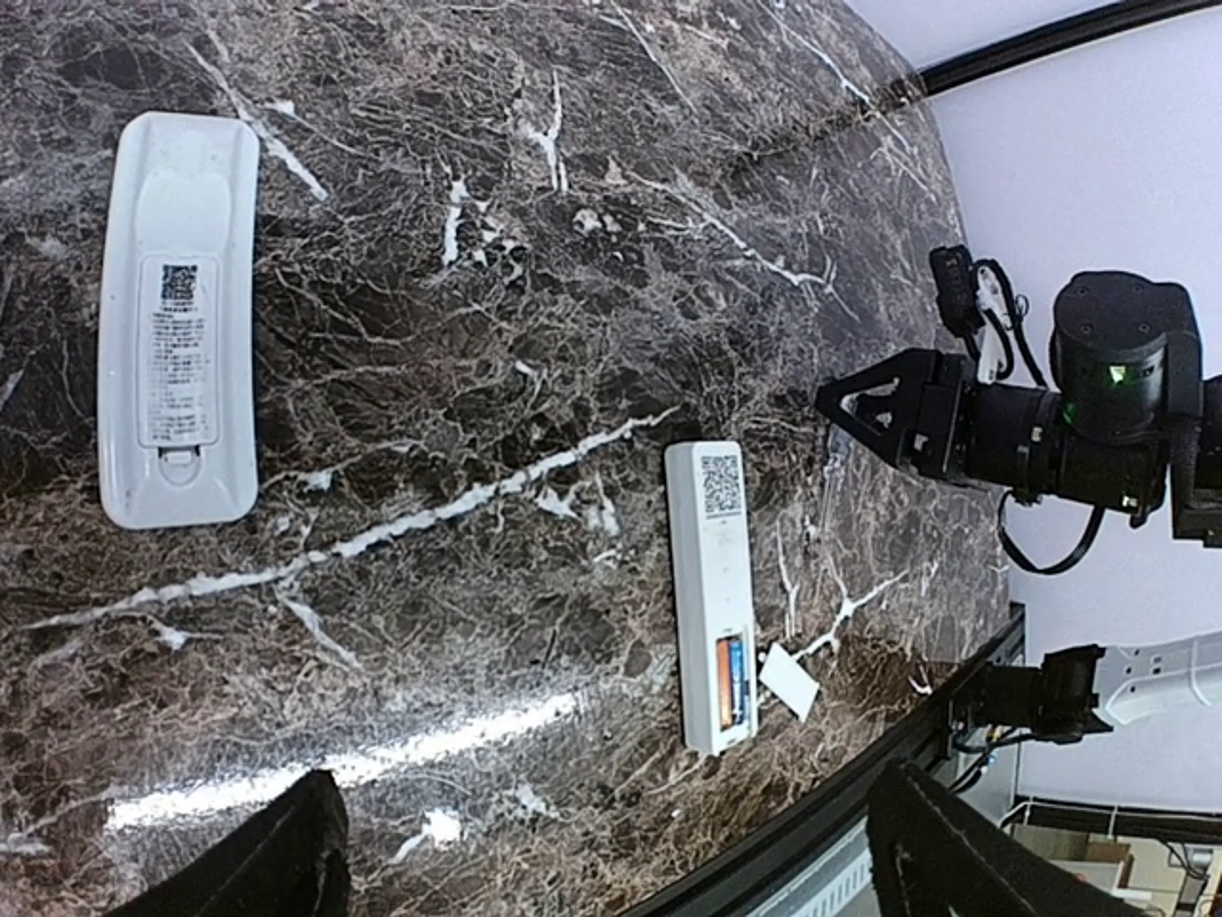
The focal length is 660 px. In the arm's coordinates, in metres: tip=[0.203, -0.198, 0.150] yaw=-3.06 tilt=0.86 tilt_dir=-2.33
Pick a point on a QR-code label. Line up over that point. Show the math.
QR-code label: at (718, 469)
Where the gripper would land: (328, 664)
Gap right in the image: about 0.171 m
Gap up in the image: about 0.072 m
Image right, in the arm's axes = (cos(yaw), sin(yaw)) = (cos(-3.06), sin(-3.06)) = (-0.997, -0.082)
Image up, in the arm's axes = (-sin(yaw), cos(yaw)) = (0.082, -0.997)
Move = gap right * image right + gap up * image up = 0.171 * (-0.997, -0.082) + 0.072 * (0.082, -0.997) = (-0.165, -0.086) m
Goal = tip + move = (0.203, -0.198) + (-0.165, -0.086) = (0.038, -0.284) m
Distance to move = sqrt((-0.165)^2 + (-0.086)^2) = 0.186 m
Lined up to begin with (within 0.02 m)? 0.186 >= 0.02, so no
